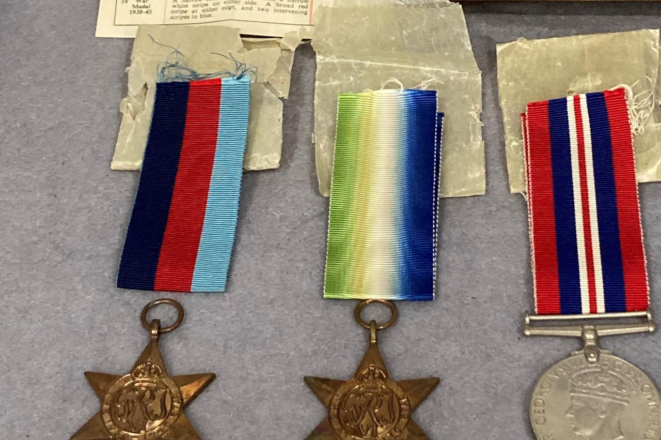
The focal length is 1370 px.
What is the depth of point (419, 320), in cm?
38.0
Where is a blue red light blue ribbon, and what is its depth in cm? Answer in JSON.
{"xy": [188, 187], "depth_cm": 40.2}
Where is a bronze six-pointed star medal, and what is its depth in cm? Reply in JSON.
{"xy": [369, 411], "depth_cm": 36.4}
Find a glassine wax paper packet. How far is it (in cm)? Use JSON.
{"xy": [405, 55], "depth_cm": 41.8}
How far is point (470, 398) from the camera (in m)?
0.368
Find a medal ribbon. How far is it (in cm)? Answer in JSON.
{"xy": [584, 204], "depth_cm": 39.2}
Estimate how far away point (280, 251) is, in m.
0.394
